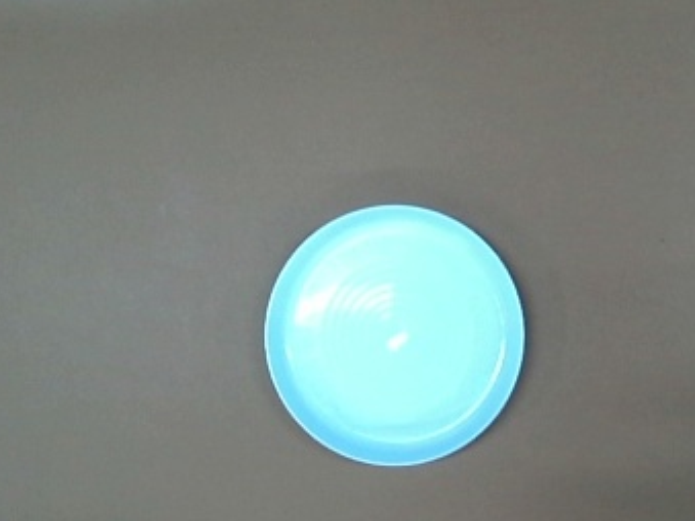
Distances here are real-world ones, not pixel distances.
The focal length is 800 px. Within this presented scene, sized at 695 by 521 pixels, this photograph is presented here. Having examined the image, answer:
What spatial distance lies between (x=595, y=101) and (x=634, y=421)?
0.773 ft

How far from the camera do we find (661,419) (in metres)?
0.542

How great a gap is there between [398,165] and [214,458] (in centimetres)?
25.6

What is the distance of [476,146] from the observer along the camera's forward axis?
58.6cm

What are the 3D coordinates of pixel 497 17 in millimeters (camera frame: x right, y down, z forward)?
(111, -179, 593)

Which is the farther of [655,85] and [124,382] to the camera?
[124,382]

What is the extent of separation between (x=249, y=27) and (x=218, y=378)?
261mm

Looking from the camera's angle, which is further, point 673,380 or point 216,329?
point 216,329

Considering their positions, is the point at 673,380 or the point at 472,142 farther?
the point at 472,142

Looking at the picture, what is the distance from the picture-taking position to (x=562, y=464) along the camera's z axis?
551mm

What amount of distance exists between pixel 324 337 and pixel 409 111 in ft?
0.580

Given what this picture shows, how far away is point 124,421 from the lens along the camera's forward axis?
2.012 feet

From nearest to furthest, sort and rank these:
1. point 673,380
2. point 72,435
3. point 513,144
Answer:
point 673,380 < point 513,144 < point 72,435

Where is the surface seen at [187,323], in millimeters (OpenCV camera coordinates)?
(-116, 47, 612)

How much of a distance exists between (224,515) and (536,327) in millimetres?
269

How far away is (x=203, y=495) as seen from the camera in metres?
0.597

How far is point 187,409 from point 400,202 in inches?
8.65

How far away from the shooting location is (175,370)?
0.610m

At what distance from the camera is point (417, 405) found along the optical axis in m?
0.571

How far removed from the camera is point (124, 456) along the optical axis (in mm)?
611

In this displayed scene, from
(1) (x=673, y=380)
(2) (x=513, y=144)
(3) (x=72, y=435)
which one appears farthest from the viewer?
(3) (x=72, y=435)

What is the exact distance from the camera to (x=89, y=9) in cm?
65.0

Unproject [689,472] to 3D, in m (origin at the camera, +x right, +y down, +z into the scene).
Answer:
(0.246, 0.152, 0.534)
